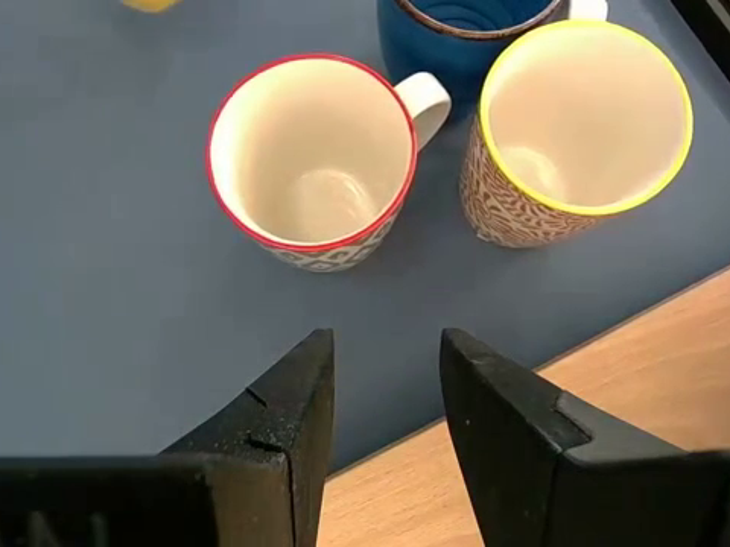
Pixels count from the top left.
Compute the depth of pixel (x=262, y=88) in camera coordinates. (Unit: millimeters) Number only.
210

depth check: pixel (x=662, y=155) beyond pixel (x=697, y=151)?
nope

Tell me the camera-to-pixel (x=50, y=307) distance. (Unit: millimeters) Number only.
295

